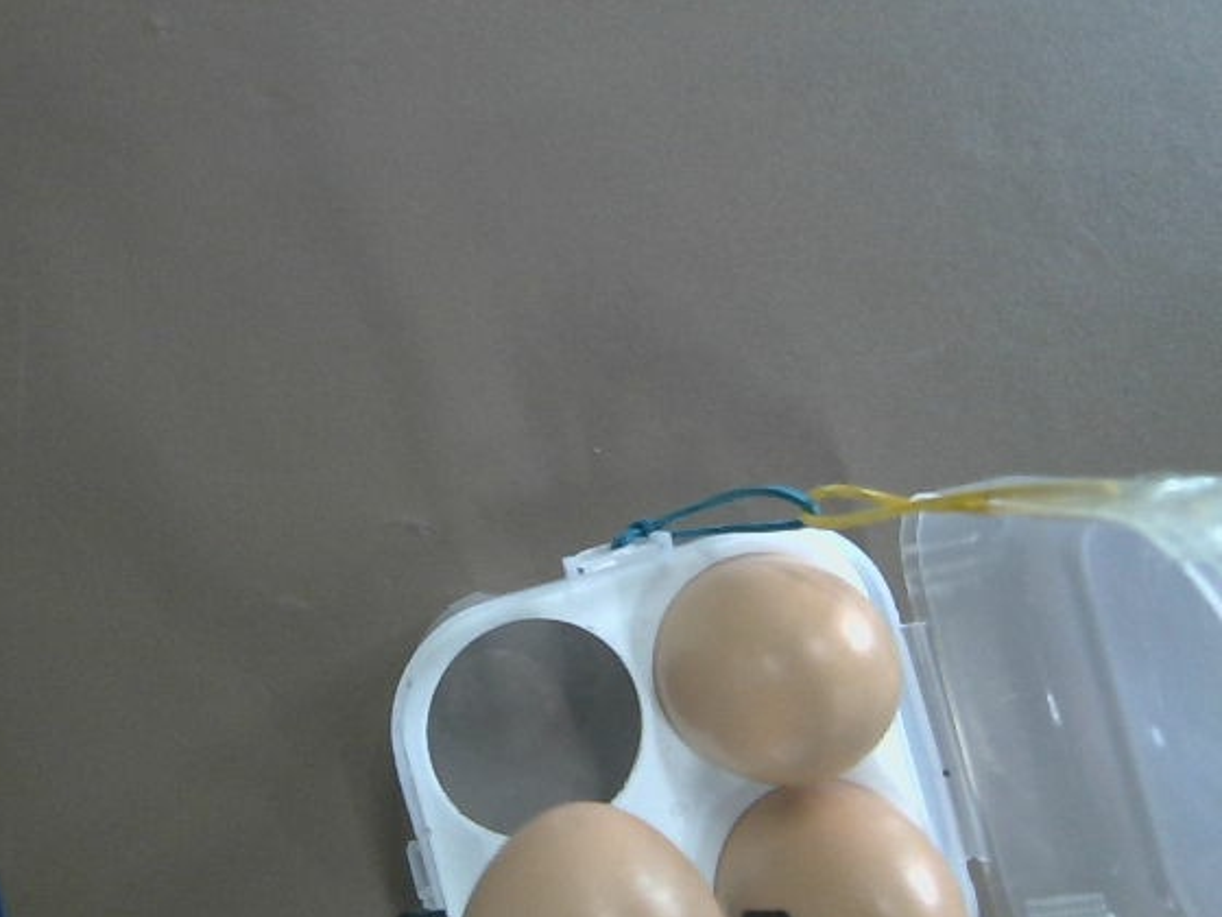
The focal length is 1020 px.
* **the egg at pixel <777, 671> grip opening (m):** 0.045
